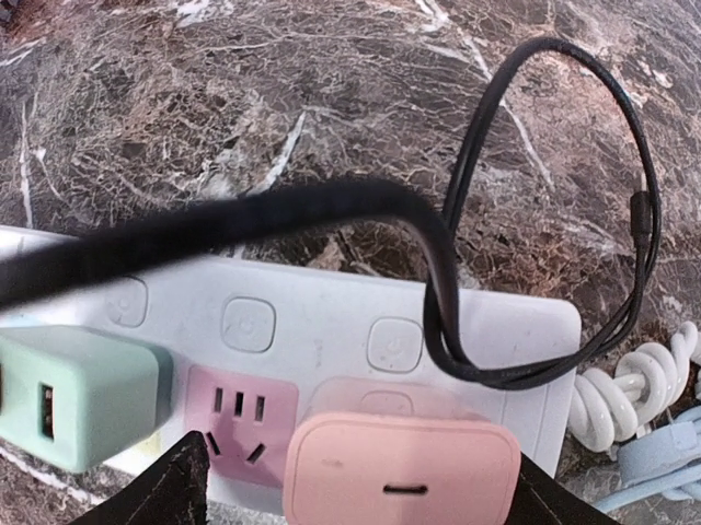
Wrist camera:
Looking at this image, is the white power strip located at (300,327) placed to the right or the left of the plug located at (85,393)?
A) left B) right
B
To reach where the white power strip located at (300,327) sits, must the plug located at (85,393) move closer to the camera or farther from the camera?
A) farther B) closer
A
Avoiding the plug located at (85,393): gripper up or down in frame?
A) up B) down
B
